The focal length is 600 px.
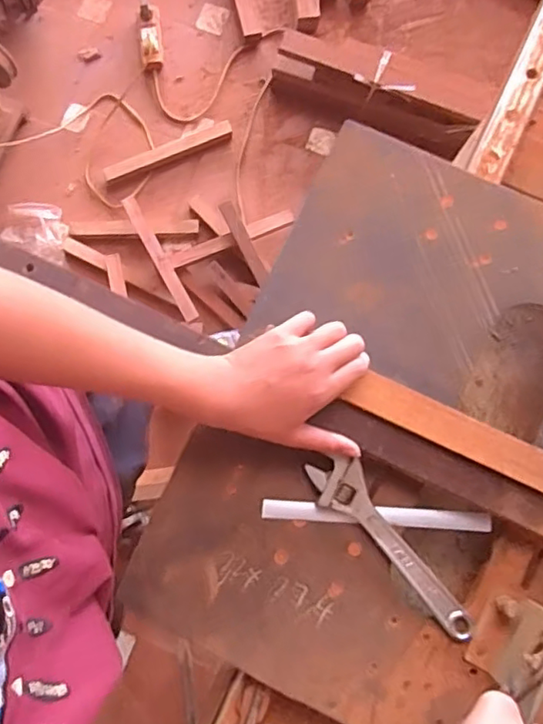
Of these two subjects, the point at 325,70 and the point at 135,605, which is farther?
the point at 325,70

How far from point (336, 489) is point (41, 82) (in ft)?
4.53

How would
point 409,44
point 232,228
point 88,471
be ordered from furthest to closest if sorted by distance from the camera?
point 409,44 > point 232,228 > point 88,471

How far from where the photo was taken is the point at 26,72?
1.45 metres

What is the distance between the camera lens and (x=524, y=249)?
1.948ft

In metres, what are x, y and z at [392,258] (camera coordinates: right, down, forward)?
(0.112, -0.099, 0.588)

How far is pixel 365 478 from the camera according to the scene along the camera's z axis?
1.813ft

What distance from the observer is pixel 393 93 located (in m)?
1.41

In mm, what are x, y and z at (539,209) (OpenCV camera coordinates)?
(252, -146, 601)

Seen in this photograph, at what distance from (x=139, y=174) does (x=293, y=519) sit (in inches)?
44.13

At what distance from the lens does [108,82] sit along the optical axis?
1.45 metres

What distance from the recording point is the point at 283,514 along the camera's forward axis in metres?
0.54

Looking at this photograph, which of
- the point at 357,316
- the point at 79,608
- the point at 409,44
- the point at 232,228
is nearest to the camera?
the point at 79,608

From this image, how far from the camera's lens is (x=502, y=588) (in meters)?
0.55

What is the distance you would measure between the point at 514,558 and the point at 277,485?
21.9cm

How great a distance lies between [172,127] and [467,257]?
110.5 cm

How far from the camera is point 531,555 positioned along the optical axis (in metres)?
0.56

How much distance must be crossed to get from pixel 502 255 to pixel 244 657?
1.428ft

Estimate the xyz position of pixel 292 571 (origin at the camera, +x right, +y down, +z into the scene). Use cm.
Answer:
(1.5, 18.5, 53.8)

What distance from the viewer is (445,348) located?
568 millimetres

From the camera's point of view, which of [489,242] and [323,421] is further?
[489,242]

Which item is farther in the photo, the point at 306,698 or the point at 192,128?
the point at 192,128

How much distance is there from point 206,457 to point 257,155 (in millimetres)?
1119
